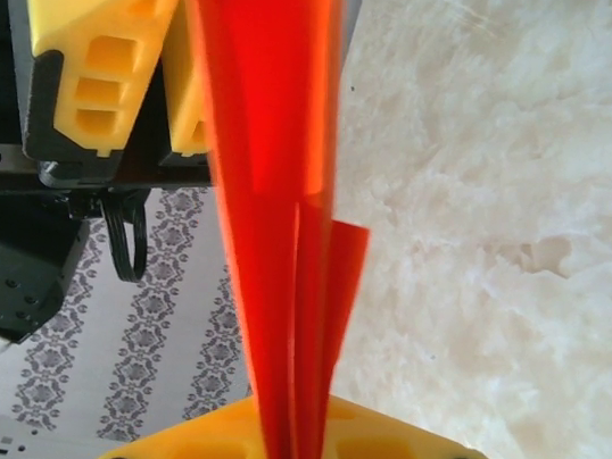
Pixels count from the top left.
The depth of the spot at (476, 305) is 13.6 in.
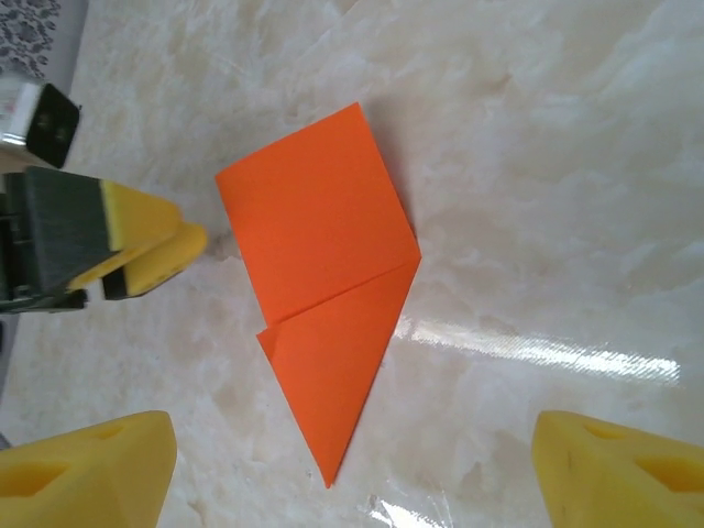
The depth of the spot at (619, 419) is 6.2 in.
